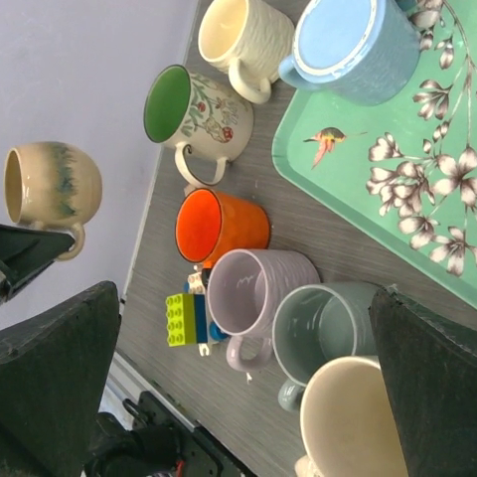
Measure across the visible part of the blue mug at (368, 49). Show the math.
True span ≈ 12.1 cm
Edges: (295, 31), (416, 62)
Span in the image = √((416 − 295)² + (62 − 31)²) = 125 px
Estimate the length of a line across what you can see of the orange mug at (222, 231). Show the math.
True span ≈ 8.6 cm
Edges: (211, 267), (233, 197)
Span in the image = √((233 − 211)² + (267 − 197)²) = 73 px
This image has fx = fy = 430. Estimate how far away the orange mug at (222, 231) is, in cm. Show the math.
Distance from the camera = focal length × true span / span in the image = 430 × 8.6 / 73 = 50.7 cm
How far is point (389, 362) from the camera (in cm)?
12.9
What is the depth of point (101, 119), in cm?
73.4
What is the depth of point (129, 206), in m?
0.811
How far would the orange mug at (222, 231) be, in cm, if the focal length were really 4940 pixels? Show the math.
Distance from the camera = focal length × true span / span in the image = 4940 × 8.6 / 73 = 582.0 cm
